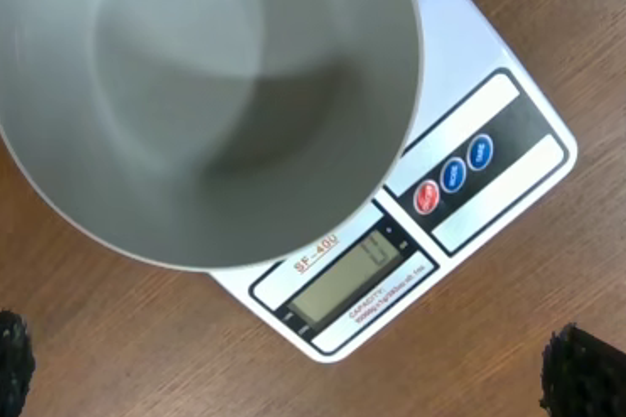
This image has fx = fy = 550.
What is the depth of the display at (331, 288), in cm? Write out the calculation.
Physical size ≈ 5.1 cm
Opposite edges: (301, 314), (388, 243)
Apparent size = √((388 − 301)² + (314 − 243)²) = 112 px
Distance = focal length × physical size ÷ apparent size = 550 × 5.1 ÷ 112 = 25.0 cm
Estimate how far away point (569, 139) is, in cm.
23.2
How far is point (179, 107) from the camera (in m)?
0.196
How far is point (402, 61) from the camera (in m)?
0.157
